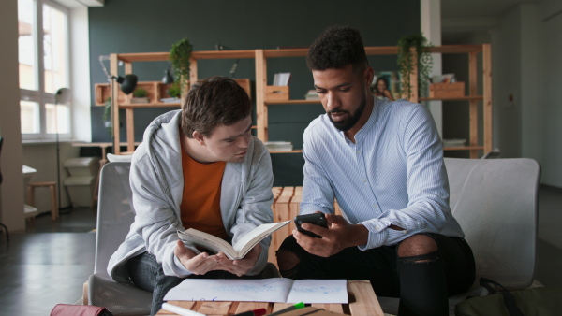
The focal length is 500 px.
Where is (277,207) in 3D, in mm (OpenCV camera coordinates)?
(-18, 277, 2814)

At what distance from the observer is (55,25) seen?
7.61 meters

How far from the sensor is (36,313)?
2709 millimetres

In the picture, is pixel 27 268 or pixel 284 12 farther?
pixel 284 12

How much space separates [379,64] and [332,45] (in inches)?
227

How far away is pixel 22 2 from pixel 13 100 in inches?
84.7

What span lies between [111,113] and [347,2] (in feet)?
12.3

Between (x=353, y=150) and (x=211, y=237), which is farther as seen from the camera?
(x=353, y=150)

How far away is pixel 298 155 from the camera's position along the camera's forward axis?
22.7ft

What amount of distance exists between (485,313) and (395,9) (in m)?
6.59

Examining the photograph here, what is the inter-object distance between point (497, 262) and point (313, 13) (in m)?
6.18

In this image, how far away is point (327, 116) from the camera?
77.3 inches

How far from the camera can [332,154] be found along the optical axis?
6.24 feet

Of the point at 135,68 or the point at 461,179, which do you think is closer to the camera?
the point at 461,179

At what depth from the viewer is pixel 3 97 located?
518cm

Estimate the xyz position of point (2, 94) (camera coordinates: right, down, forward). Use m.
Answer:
(-2.88, -0.65, 5.17)

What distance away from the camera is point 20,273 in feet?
11.7

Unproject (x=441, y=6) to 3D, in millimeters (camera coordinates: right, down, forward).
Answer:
(2749, -2605, 8555)

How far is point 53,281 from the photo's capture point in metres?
3.33

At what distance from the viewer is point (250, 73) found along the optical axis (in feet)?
24.3

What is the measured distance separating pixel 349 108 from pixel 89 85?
691 centimetres

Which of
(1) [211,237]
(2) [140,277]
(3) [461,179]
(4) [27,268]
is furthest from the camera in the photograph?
(4) [27,268]

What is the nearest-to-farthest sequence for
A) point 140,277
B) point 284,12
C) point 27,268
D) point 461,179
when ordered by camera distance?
point 140,277 < point 461,179 < point 27,268 < point 284,12
